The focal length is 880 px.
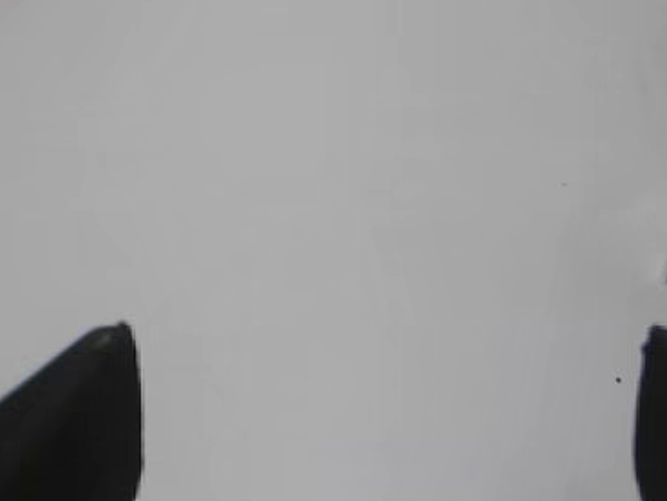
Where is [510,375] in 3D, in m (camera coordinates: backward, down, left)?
(-0.396, 0.054, -0.078)

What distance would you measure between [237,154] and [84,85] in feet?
0.353

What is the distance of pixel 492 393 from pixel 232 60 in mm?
254

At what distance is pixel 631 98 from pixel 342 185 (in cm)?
17.7

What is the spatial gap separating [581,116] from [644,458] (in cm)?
39.7

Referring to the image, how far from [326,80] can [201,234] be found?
127mm

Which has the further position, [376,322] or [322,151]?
[322,151]

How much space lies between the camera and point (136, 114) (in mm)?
497

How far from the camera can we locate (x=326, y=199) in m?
0.457

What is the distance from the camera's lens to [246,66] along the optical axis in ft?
1.705

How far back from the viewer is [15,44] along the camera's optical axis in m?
0.536

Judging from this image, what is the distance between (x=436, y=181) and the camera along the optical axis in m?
0.463

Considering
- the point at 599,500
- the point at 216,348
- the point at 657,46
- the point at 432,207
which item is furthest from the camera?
the point at 657,46

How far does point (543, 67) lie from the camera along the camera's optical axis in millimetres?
512

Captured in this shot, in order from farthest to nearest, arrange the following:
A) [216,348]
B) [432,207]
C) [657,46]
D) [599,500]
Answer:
[657,46]
[432,207]
[216,348]
[599,500]

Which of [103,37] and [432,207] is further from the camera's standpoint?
[103,37]

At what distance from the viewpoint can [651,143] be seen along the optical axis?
0.474m

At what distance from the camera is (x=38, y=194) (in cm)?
46.5

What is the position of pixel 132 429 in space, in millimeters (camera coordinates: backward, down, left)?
(-121, 23, 26)

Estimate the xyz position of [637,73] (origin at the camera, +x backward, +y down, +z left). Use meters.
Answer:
(-0.507, -0.104, -0.178)

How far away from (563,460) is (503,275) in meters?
0.091

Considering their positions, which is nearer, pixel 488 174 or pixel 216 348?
pixel 216 348

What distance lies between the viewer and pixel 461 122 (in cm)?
48.8
